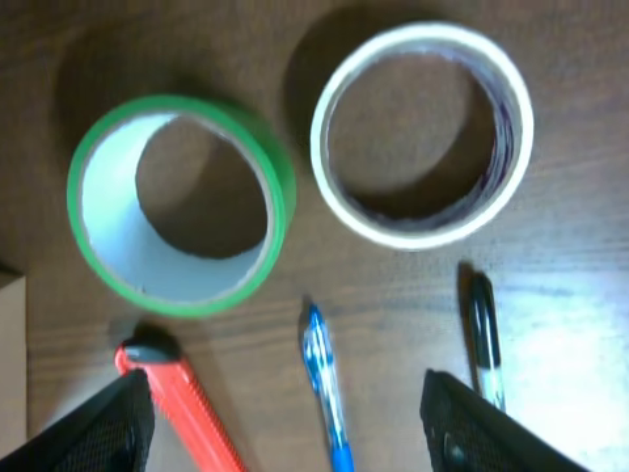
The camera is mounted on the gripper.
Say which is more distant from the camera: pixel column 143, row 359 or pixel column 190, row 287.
pixel column 143, row 359
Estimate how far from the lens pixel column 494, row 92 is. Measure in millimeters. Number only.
185
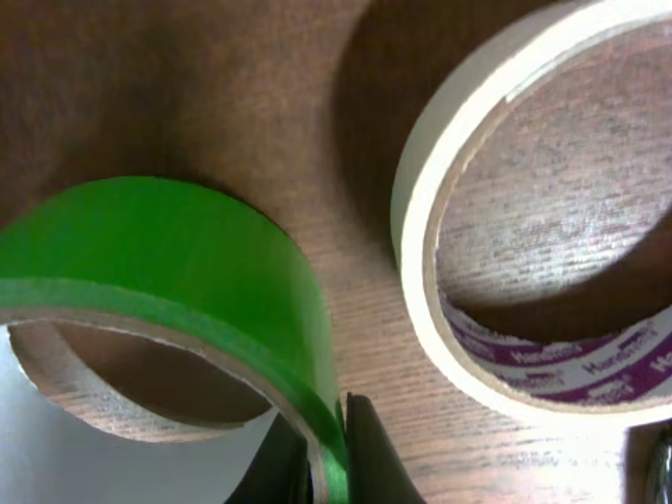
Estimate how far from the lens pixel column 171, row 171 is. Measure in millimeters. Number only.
107
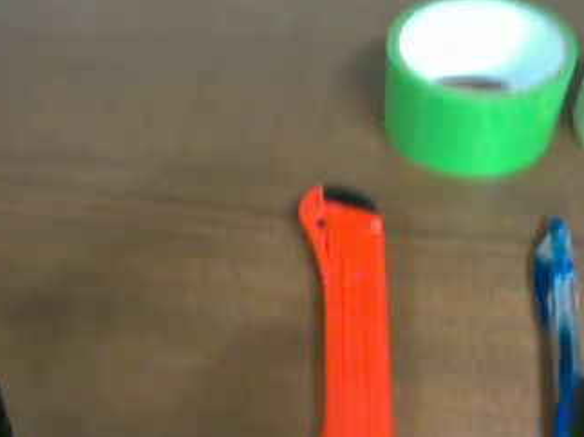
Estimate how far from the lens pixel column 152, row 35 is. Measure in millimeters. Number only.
403
